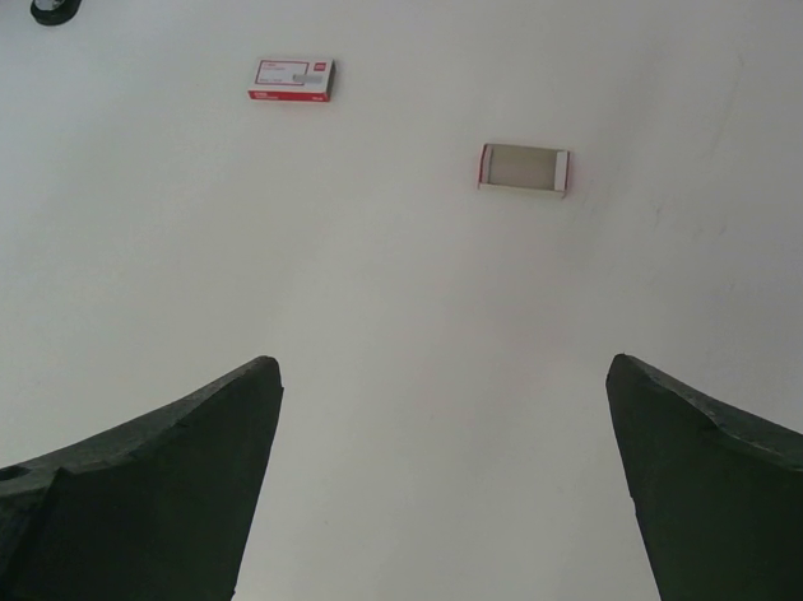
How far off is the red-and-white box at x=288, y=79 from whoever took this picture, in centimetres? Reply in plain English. The distance from the camera to the red-and-white box at x=288, y=79 is 46.0 cm.
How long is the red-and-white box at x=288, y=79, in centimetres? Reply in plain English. The longest measurement of the red-and-white box at x=288, y=79 is around 6.8 cm.
